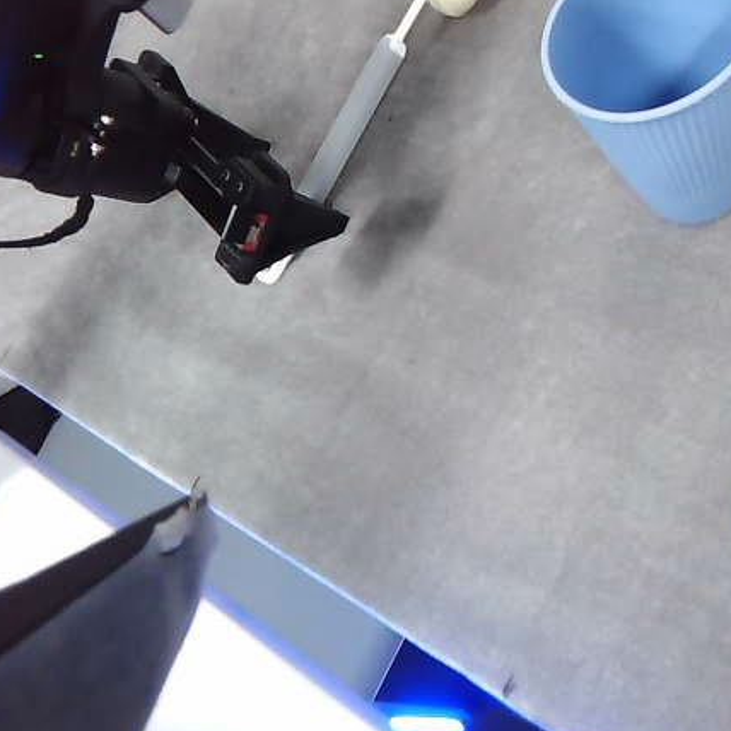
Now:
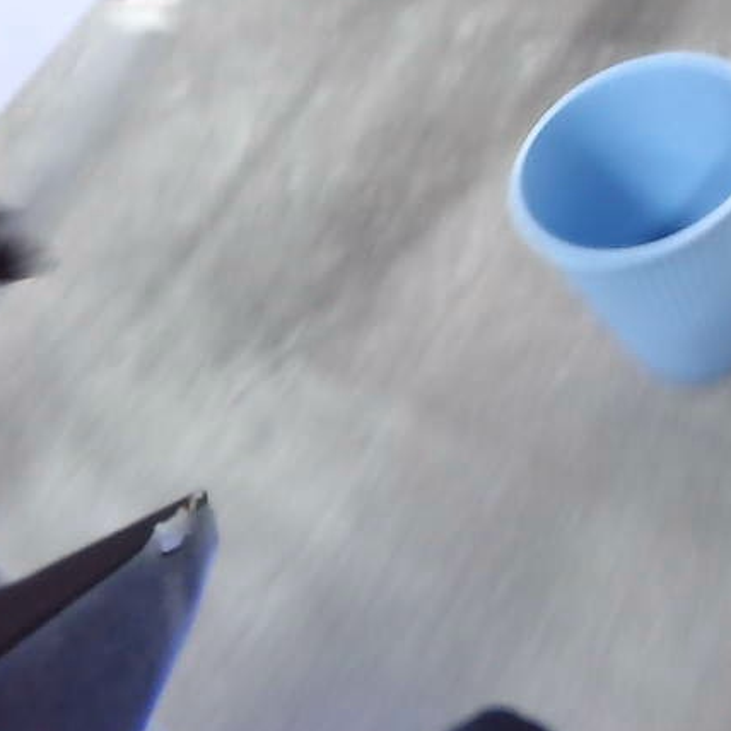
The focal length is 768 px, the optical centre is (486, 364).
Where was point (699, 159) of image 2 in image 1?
[702, 23]
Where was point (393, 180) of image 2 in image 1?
[407, 46]
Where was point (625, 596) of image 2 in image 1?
[641, 402]
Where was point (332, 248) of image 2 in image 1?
[355, 116]
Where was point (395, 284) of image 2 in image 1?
[420, 148]
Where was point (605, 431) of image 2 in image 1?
[619, 270]
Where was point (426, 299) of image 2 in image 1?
[450, 162]
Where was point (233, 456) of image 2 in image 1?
[288, 312]
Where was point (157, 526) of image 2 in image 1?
on the gripper
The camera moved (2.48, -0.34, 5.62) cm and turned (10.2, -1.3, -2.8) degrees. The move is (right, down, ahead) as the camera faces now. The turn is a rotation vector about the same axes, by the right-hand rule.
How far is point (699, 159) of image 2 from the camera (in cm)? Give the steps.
Same point in image 1: (702, 23)
Lens distortion: small
Without the rotation = (702, 23) rotated by (-10.2, 1.3, 2.8) degrees = (720, 185)
Shift in y = 185 - 159 = 26 px
Pixels from centre = 185 - 364 = -179 px
Depth = (focal length × move down - pixels from centre × move ahead) / shift = (768 × (-0.34) - (-179) × 5.62) / 26 = (-261.12 - (-1005.98)) / 26 = 744.86 / 26 = 28.6 cm
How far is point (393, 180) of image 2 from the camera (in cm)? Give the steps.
Same point in image 1: (407, 46)
Lens distortion: small
Without the rotation = (407, 46) rotated by (-10.2, 1.3, 2.8) degrees = (440, 194)
Shift in x = 440 - 393 = 47 px
Pixels from centre = 440 - 486 = -46 px
Depth = (focal length × move right - pixels from centre × move ahead) / shift = (768 × 2.48 - (-46) × 5.62) / 47 = (1904.64 - (-258.52)) / 47 = 2163.16 / 47 = 46.0 cm
